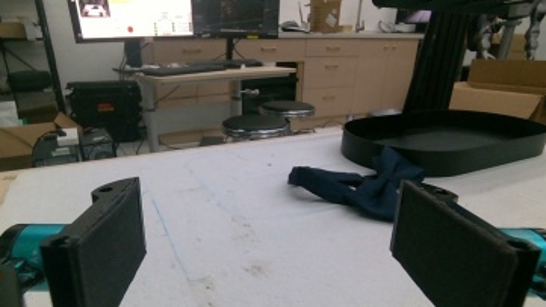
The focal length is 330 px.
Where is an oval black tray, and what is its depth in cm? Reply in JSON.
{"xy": [446, 139], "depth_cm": 48.2}
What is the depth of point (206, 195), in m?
0.313
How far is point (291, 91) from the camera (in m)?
2.831
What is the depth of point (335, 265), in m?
0.214
